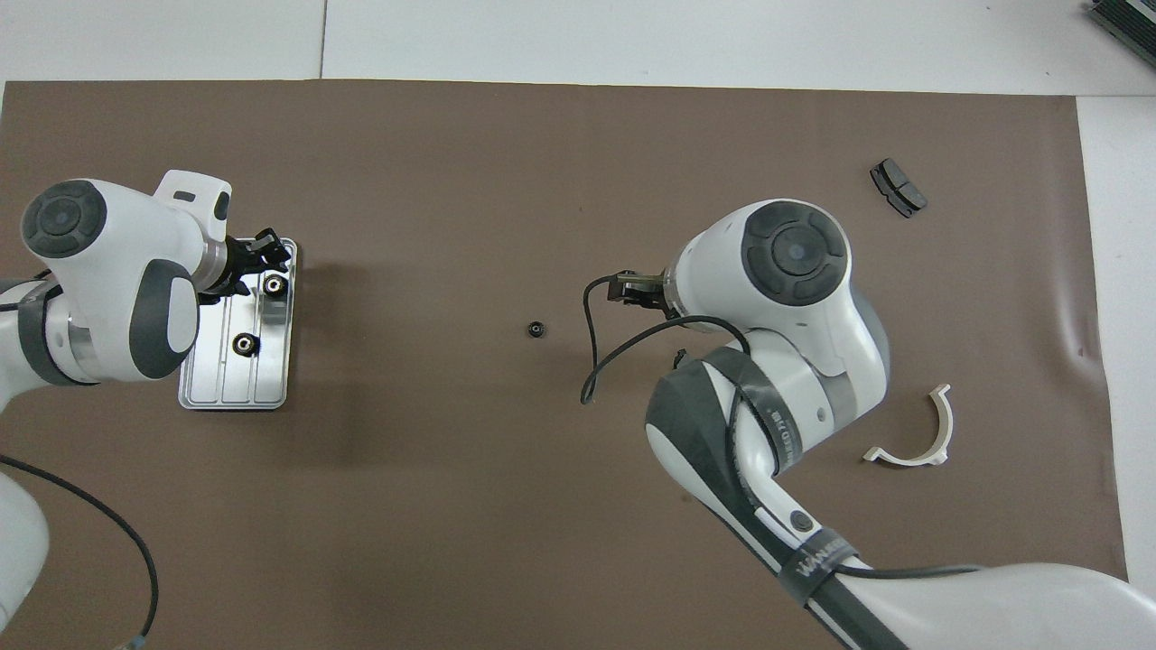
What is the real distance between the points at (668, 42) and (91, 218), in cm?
77.0
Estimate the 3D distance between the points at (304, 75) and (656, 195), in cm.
55.8
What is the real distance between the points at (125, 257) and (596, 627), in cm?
68.6
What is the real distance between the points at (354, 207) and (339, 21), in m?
0.298
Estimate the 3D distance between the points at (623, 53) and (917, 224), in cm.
50.2
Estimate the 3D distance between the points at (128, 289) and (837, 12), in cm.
100.8
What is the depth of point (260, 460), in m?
0.846
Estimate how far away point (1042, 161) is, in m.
0.923
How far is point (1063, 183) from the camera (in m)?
0.917
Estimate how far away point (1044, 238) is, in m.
0.897
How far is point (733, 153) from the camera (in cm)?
92.1
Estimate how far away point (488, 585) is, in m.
0.828
